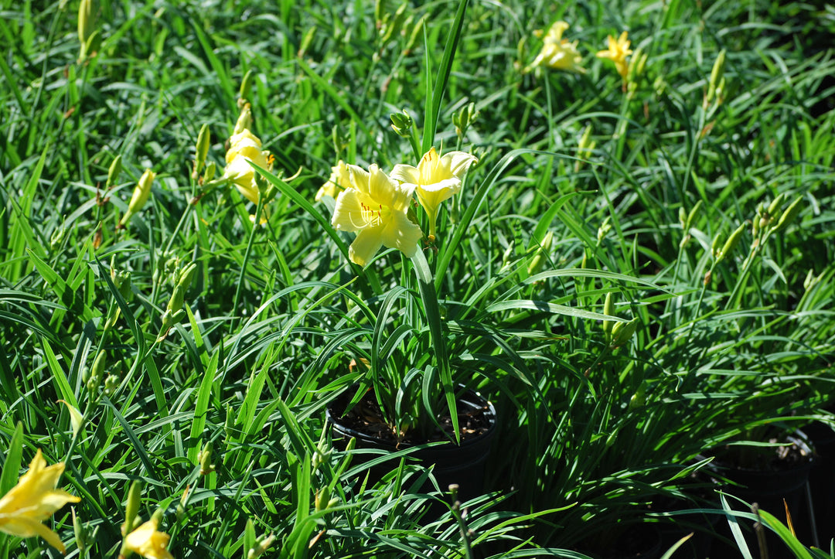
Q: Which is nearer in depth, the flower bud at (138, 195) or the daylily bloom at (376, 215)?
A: the daylily bloom
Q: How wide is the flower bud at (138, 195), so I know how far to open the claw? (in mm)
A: about 16 mm
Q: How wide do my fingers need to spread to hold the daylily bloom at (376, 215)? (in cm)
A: about 9.6 cm
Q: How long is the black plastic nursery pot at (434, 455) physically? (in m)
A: about 0.148 m
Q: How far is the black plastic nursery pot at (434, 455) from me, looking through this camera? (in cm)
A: about 103.4 cm
